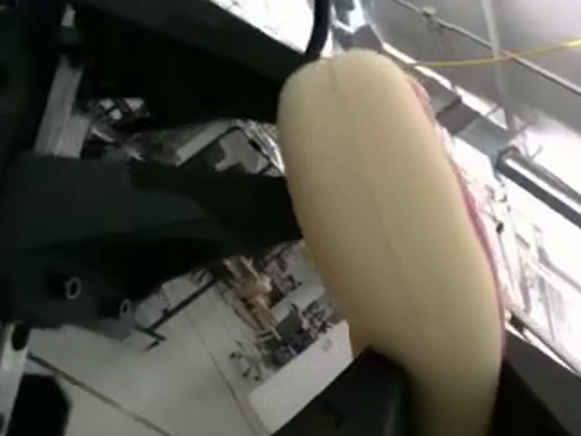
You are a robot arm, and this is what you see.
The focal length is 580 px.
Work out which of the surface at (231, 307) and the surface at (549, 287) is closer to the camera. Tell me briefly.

The surface at (549, 287) is nearer.

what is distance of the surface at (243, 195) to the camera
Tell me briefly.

Maybe 13 centimeters.

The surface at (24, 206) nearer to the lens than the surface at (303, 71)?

no

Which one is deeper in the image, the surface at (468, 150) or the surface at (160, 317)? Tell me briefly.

The surface at (160, 317) is further away.

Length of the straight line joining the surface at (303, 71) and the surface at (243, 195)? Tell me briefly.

It comes to 4 centimeters.

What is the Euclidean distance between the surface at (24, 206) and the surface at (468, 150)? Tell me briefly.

They're about 420 centimeters apart.

